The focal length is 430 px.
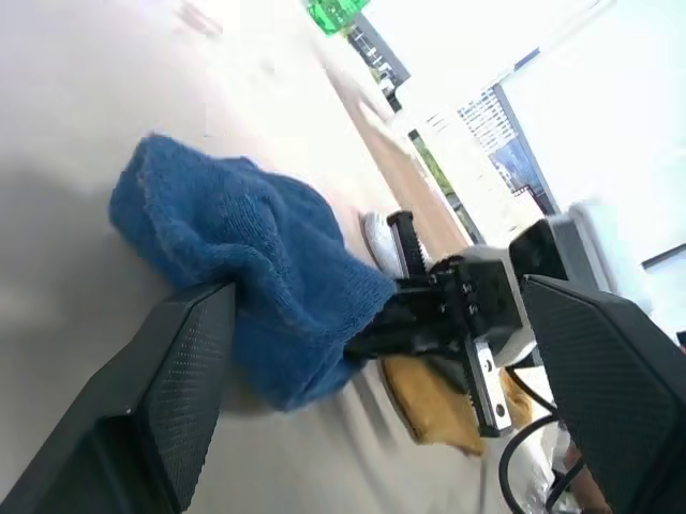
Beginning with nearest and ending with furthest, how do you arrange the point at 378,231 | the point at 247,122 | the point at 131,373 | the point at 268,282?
the point at 131,373 < the point at 268,282 < the point at 247,122 < the point at 378,231

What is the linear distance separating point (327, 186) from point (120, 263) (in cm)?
18.7

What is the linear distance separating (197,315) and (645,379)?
0.072 m

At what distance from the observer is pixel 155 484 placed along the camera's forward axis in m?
0.062

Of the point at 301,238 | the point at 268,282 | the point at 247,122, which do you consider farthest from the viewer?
the point at 247,122

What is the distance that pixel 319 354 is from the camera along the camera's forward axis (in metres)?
0.119

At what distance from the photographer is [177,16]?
24.4 cm

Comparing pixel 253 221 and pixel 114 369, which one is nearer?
pixel 114 369

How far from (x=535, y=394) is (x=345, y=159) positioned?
0.849 feet

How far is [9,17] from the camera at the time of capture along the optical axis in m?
0.139

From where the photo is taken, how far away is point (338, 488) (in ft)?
0.481

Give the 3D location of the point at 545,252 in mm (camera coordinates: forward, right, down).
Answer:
(163, 78, -3)

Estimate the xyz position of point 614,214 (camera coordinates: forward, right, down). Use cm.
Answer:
(14.8, 9.5, -1.6)

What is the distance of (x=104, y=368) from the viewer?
6.3cm

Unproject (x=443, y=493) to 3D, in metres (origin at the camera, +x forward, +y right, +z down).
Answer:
(0.204, 0.048, 0.114)

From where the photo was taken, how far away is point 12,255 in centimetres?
9.9

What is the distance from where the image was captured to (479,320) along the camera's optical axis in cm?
18.9

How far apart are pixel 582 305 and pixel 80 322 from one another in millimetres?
113

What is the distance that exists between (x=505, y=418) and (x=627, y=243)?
8.9 cm

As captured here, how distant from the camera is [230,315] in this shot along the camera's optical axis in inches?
3.83

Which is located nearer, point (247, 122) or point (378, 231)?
point (247, 122)

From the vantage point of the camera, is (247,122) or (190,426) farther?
(247,122)

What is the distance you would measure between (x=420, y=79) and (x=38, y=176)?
54.4cm
